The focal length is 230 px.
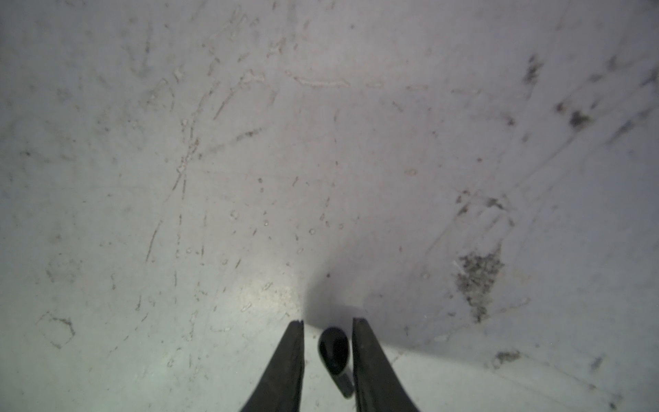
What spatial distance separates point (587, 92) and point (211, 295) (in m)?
0.162

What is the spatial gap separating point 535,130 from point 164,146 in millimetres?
143

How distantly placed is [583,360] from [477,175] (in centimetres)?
8.0

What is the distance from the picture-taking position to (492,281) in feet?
0.293

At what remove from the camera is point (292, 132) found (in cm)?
9.1

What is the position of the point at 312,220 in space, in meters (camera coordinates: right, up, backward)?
(-0.005, -0.007, -0.096)

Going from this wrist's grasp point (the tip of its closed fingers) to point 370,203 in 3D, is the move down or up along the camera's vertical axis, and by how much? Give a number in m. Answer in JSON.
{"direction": "up", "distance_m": 0.050}

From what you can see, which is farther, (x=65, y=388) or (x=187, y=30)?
(x=65, y=388)

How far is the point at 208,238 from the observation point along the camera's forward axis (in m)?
0.104

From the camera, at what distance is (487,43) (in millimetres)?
77

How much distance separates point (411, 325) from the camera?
0.318 ft

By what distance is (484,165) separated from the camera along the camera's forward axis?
3.26 inches

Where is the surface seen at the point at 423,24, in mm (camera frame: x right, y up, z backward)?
(34, 56, -79)

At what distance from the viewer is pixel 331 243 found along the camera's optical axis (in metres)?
0.096

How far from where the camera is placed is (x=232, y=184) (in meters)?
0.098

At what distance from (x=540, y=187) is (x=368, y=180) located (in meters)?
0.060

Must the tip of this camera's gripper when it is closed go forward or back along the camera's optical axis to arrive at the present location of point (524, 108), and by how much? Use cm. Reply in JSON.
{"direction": "back", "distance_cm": 1.7}

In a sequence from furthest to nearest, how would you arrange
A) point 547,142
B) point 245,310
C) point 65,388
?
point 65,388
point 245,310
point 547,142

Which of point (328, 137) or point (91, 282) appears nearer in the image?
point (328, 137)

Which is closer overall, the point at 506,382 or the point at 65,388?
the point at 506,382

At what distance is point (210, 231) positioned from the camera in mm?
104

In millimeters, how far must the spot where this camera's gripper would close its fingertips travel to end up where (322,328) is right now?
9

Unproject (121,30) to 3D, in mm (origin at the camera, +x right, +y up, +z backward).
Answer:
(-84, 65, -94)

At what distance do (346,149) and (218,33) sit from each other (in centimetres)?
6.5

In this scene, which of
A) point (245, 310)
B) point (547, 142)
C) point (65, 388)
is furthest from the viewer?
point (65, 388)

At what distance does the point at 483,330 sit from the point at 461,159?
6.5 cm

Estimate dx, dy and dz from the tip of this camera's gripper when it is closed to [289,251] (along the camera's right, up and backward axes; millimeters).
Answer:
(-16, 30, -4)
